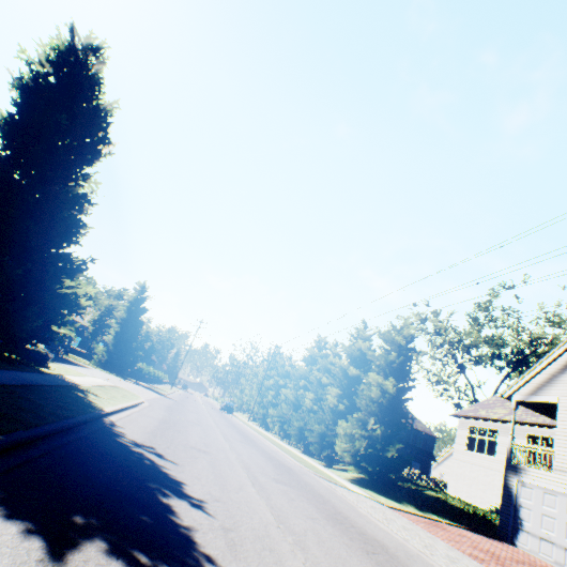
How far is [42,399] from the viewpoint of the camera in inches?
305

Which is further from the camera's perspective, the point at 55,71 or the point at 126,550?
the point at 55,71

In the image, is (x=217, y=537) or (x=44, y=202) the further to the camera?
(x=44, y=202)

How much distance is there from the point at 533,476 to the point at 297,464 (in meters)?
11.0

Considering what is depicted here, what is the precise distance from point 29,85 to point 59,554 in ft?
59.2

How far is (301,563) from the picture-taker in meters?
4.84

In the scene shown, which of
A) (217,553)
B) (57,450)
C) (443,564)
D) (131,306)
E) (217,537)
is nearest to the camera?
(217,553)

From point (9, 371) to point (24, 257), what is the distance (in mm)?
5581

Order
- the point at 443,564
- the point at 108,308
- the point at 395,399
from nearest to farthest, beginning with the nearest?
1. the point at 443,564
2. the point at 395,399
3. the point at 108,308

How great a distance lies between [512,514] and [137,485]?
63.3ft

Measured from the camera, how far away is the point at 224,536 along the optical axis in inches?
182

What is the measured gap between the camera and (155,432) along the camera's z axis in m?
10.3

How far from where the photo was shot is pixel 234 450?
13500 mm

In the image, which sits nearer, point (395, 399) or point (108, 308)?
point (395, 399)

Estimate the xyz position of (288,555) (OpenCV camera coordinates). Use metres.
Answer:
(0.05, 3.91, 4.92)

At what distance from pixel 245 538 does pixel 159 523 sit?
4.55 feet

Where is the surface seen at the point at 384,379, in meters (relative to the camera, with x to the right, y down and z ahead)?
(6.59, 6.38, 23.18)

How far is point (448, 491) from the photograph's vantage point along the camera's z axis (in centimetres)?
2732

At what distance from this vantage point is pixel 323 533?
691 cm

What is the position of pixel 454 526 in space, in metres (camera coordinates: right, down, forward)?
(7.84, 11.33, 16.46)

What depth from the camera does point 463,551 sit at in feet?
39.8

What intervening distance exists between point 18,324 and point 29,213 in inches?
194

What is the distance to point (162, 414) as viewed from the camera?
51.5ft
